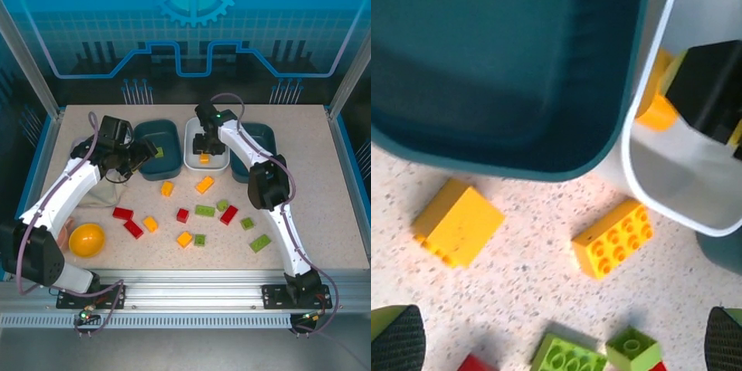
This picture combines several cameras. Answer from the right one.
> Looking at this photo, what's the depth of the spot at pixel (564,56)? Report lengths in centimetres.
Looks like 30 cm.
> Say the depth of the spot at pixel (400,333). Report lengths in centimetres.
Estimated at 8 cm.
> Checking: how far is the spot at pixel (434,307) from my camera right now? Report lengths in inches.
Somewhere near 11 in.
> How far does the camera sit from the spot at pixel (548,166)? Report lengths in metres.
It's about 0.25 m away.
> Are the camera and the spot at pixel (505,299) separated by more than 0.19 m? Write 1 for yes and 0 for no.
1
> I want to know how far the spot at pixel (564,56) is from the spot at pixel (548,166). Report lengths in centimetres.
My estimate is 9 cm.
